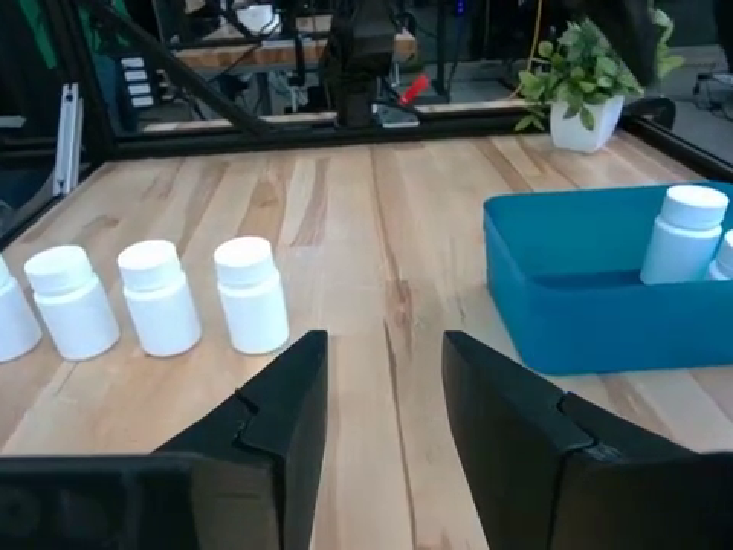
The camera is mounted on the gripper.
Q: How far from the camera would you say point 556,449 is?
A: 2.3 inches
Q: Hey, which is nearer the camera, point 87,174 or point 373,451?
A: point 373,451
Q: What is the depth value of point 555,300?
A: 10.6 inches
